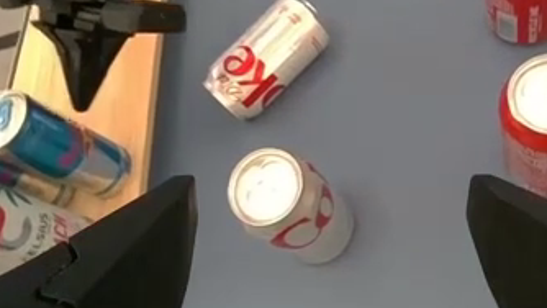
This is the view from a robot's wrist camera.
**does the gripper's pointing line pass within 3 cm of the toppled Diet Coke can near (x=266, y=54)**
no

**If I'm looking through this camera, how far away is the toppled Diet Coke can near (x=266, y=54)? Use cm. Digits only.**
47.9

